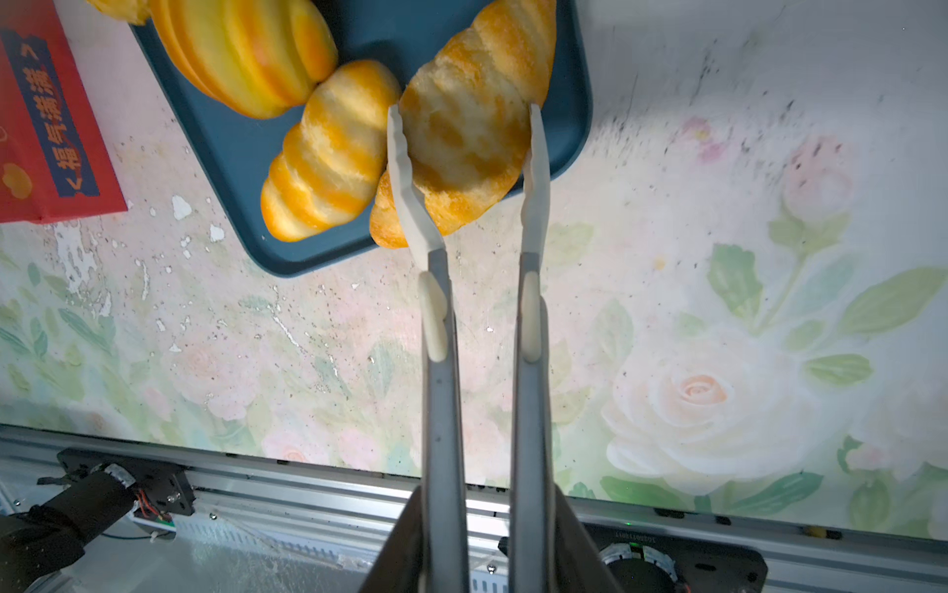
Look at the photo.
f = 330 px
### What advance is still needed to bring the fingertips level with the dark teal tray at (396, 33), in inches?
I'd say 7.5 inches.

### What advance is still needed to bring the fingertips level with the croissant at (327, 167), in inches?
I'd say 6.0 inches.

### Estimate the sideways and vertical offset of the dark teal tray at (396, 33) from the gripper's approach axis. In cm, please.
Aligning the claw with the dark teal tray at (396, 33) in the gripper's frame takes 4.9 centimeters to the left and 13.7 centimeters up.

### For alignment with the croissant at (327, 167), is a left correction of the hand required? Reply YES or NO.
YES.

